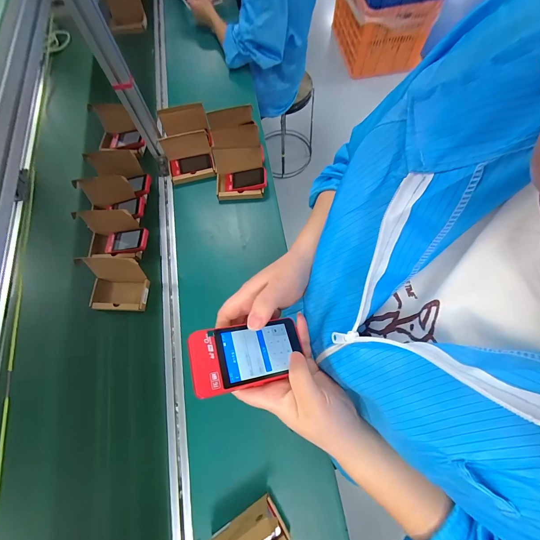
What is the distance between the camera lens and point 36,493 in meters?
0.66

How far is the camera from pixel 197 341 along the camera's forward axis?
0.901ft

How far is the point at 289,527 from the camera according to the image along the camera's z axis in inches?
21.92

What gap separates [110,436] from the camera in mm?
788

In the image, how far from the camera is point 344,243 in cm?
28.6

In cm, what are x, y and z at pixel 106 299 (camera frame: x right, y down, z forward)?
(-43.6, 8.0, 74.8)

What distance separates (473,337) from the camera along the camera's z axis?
0.20 metres

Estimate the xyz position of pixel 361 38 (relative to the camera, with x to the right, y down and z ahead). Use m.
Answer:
(0.643, -1.632, 2.000)

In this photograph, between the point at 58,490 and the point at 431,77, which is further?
the point at 58,490

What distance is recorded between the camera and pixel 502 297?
19.2 cm

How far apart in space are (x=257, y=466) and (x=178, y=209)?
0.71m

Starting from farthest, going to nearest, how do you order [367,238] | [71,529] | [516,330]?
[71,529] > [367,238] > [516,330]

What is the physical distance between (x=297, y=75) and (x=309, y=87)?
0.662ft

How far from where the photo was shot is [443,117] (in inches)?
7.95

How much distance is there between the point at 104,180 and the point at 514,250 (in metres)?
0.96

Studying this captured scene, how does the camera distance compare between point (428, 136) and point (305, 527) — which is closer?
point (428, 136)

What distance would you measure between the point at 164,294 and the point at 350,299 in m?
0.59

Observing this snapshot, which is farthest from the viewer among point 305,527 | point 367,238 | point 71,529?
point 71,529

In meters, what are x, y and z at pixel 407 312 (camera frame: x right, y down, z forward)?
(0.124, 0.038, 0.256)

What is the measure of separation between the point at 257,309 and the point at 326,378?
11.6 centimetres

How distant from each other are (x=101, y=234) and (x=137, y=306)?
29.1 centimetres

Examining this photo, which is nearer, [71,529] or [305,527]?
[305,527]

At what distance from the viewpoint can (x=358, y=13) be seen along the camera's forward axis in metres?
1.70
